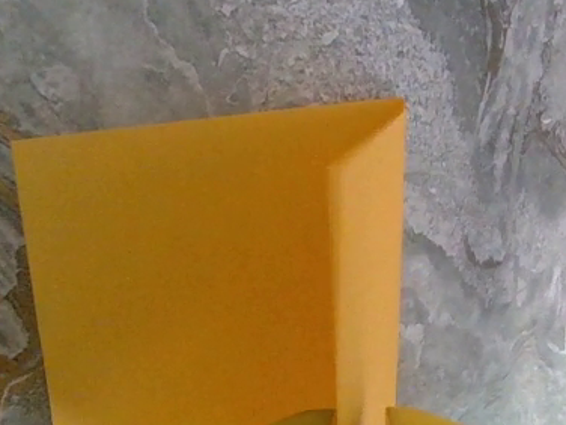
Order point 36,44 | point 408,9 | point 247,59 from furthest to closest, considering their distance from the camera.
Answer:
point 408,9 → point 247,59 → point 36,44

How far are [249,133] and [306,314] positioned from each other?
0.035 metres

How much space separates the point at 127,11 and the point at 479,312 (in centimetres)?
17.7

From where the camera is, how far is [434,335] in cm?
19.9

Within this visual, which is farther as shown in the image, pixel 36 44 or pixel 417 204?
pixel 417 204

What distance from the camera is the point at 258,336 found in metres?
0.107

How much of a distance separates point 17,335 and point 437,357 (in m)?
0.149

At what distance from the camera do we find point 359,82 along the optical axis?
14.3cm

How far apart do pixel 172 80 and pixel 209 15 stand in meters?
0.014

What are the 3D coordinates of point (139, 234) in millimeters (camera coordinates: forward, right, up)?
(97, -22, -3)

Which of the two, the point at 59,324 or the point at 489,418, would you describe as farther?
the point at 489,418

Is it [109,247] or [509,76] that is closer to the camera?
[109,247]

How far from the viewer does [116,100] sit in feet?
0.325

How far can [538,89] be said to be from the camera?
227 millimetres

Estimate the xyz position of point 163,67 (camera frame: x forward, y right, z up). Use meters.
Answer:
(0.104, -0.020, 0.025)

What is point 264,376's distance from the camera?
108 mm

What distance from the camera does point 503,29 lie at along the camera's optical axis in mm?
195

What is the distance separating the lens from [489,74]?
0.637ft

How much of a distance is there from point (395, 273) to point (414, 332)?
33 mm

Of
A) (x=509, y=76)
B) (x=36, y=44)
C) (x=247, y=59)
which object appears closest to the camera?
(x=36, y=44)

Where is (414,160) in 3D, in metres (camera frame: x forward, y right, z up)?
(0.169, 0.038, 0.015)

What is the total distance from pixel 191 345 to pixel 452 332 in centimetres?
13.2

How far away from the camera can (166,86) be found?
0.105 m
